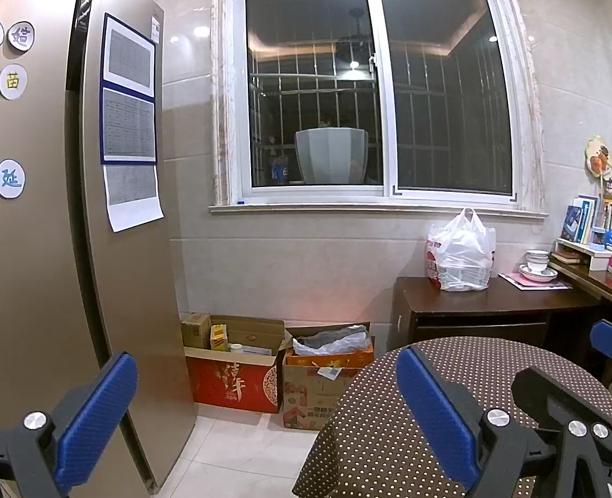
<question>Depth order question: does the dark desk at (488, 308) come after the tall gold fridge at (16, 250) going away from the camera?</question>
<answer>Yes.</answer>
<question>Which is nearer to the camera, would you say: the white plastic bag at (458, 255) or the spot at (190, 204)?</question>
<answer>Of the two, the white plastic bag at (458, 255) and the spot at (190, 204), the one nearest the camera is the white plastic bag at (458, 255).</answer>
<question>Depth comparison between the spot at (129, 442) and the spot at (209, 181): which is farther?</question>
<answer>For the spot at (129, 442) versus the spot at (209, 181), the deeper object is the spot at (209, 181).</answer>
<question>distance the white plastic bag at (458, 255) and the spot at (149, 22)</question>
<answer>The white plastic bag at (458, 255) and the spot at (149, 22) are 5 ft apart.</answer>
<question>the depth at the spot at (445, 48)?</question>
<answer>From the look of it, the spot at (445, 48) is 4 ft from the camera.</answer>
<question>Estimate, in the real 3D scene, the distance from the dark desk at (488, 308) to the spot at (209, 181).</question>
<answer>The real-world distance between the dark desk at (488, 308) and the spot at (209, 181) is approximately 4 ft.</answer>
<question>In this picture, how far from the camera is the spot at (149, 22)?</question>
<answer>Along the camera's viewing axis, the spot at (149, 22) is 3 ft out.</answer>
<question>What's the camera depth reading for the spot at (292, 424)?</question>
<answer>Along the camera's viewing axis, the spot at (292, 424) is 4 ft out.</answer>
